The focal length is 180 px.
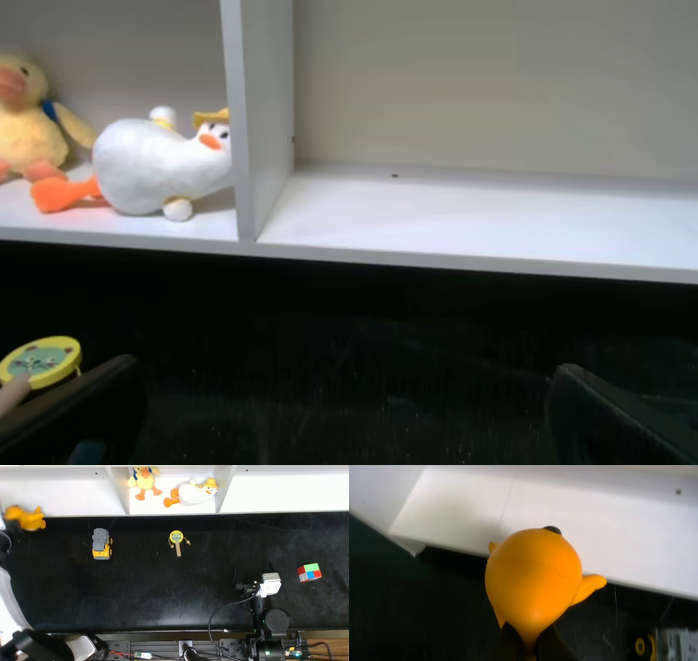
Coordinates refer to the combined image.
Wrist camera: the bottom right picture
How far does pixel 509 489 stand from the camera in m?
0.278

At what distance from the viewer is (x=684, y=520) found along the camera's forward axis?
0.245 metres

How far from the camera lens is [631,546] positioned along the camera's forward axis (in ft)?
0.766

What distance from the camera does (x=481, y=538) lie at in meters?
0.248

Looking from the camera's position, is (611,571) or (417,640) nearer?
(611,571)

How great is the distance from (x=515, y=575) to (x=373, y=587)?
0.372 m

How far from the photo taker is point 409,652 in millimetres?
281

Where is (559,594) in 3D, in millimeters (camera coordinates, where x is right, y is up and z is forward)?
(18, -14, 79)

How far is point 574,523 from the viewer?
0.822 ft

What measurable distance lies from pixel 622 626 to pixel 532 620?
27.8 cm

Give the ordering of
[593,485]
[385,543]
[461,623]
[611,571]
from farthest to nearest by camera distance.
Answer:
[385,543], [461,623], [593,485], [611,571]

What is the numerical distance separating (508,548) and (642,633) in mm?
304

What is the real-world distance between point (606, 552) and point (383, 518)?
31.9 centimetres

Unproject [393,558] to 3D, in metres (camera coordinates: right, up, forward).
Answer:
(-0.252, 0.009, 0.352)

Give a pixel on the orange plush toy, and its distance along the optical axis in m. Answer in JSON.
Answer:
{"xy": [533, 583], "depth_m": 0.077}

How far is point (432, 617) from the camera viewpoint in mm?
303

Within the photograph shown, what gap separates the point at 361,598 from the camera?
1.055 feet

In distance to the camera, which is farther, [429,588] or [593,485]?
[429,588]
